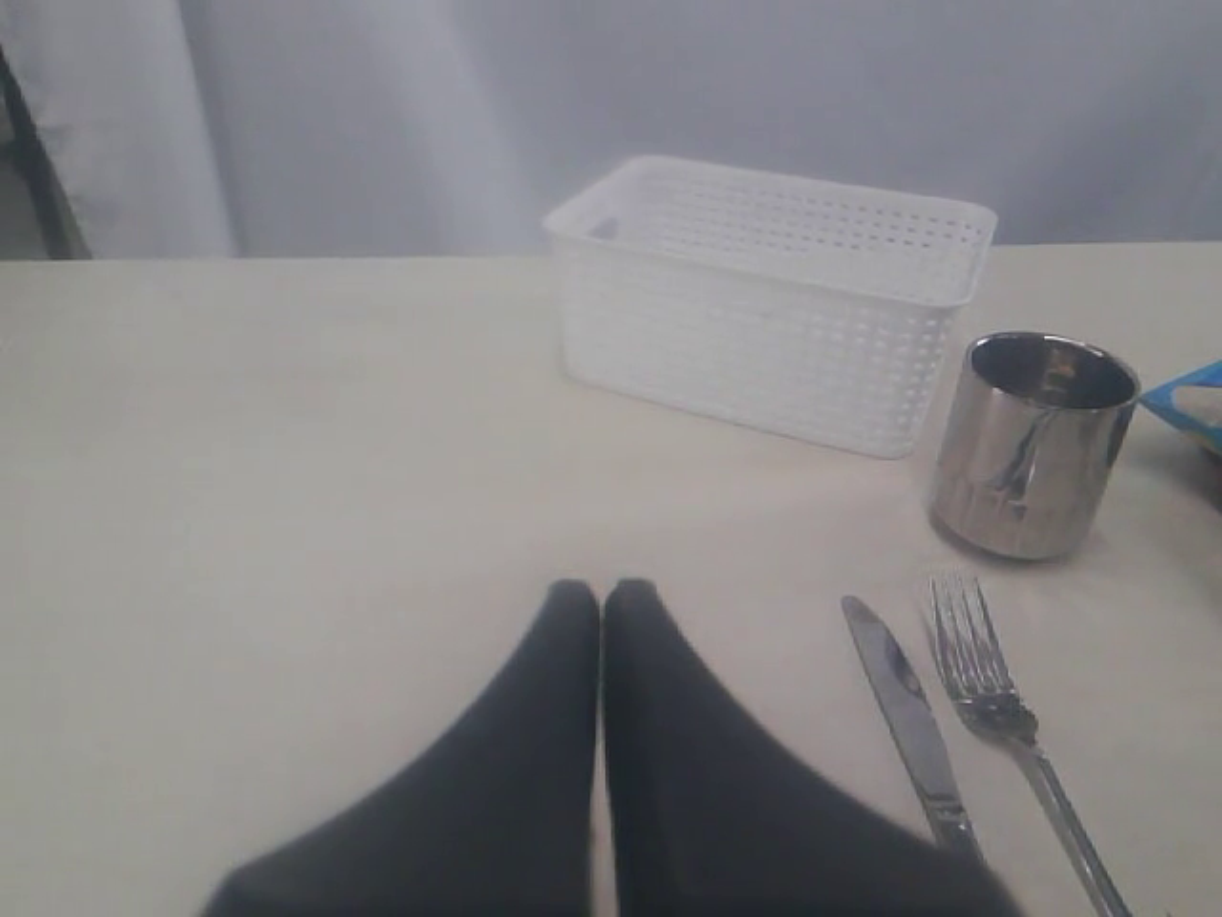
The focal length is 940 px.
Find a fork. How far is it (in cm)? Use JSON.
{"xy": [1003, 715], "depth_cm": 34.0}
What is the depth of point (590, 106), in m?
0.793
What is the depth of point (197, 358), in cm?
56.1
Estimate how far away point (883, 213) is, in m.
0.551
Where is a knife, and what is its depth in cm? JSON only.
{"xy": [905, 715], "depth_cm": 33.9}
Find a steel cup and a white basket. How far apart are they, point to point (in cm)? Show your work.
Steel cup: pixel (1030, 444), depth ~ 37.7 cm
White basket: pixel (764, 333), depth ~ 45.9 cm
Difference in the image plane ~ 10.5 cm
Depth difference = 45.9 - 37.7 = 8.2 cm
Distance = sqrt(difference in the image plane**2 + depth difference**2) = sqrt(10.5**2 + 8.2**2) = 13.3 cm
